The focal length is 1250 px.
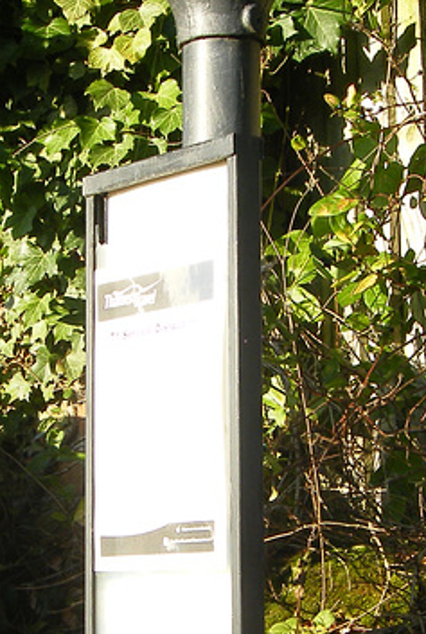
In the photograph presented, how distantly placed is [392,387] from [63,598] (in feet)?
3.82

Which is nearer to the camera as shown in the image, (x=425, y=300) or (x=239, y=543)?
(x=239, y=543)

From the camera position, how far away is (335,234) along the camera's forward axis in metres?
3.39

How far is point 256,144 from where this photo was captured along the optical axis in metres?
2.39

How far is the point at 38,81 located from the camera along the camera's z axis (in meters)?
4.34

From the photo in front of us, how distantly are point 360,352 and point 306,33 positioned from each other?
1014 millimetres

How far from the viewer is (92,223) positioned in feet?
8.65

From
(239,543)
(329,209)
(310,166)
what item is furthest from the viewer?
(310,166)

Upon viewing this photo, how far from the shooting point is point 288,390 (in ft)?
11.5

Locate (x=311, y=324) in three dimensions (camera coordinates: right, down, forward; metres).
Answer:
(0.29, 0.02, 3.60)

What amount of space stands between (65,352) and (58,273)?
0.28m

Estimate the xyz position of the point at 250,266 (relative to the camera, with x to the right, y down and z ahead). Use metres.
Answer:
(0.07, -0.09, 2.33)

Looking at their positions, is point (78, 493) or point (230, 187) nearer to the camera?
point (230, 187)

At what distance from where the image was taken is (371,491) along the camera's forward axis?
3.32 m

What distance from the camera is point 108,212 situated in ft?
8.59

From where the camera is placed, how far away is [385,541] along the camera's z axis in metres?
3.24

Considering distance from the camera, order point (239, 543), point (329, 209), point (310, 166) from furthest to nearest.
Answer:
1. point (310, 166)
2. point (329, 209)
3. point (239, 543)

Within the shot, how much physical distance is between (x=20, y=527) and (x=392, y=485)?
47.5 inches

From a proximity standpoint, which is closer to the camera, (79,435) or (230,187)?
(230,187)

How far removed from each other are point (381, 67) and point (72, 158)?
1.05 metres

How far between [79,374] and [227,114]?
193cm

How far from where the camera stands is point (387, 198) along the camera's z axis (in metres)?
3.50

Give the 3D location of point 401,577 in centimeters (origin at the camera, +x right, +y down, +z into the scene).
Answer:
(50, 69, 325)
